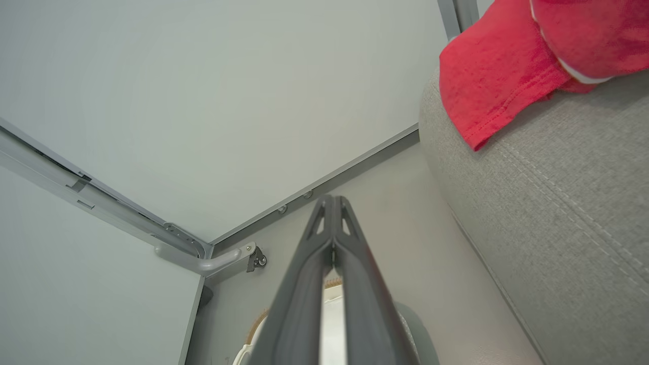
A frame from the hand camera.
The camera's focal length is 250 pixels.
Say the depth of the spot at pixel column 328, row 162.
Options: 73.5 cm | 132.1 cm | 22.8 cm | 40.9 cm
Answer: 73.5 cm
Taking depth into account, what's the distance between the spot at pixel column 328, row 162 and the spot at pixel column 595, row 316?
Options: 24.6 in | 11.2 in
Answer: 24.6 in
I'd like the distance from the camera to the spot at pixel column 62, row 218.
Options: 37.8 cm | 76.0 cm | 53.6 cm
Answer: 53.6 cm
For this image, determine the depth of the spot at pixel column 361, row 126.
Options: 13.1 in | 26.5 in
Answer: 26.5 in
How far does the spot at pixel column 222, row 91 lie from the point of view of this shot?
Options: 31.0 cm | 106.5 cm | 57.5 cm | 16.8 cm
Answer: 57.5 cm
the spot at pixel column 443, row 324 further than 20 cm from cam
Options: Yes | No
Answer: Yes
